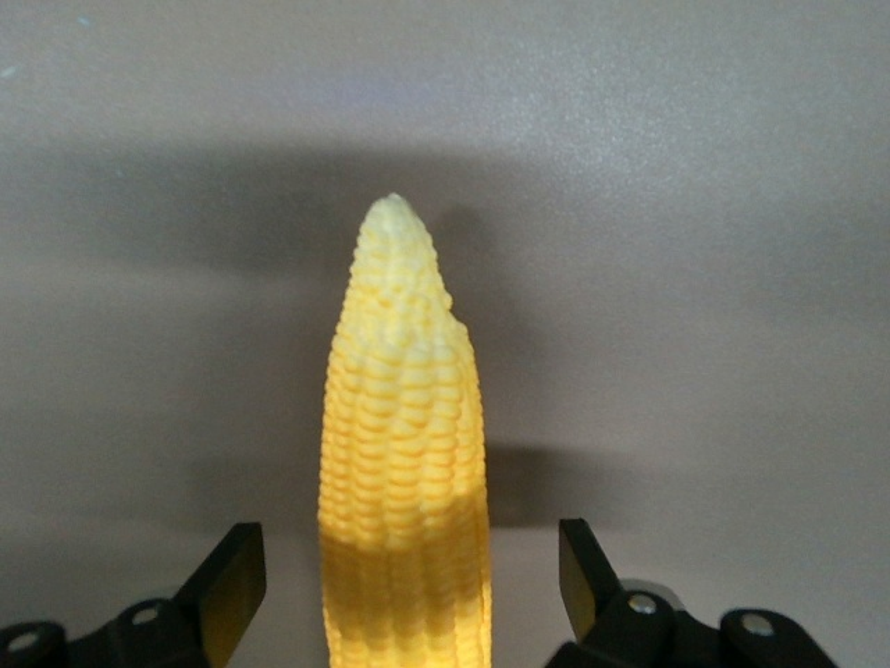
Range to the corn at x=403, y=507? 0.121 metres
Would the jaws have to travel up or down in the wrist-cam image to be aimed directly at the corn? up
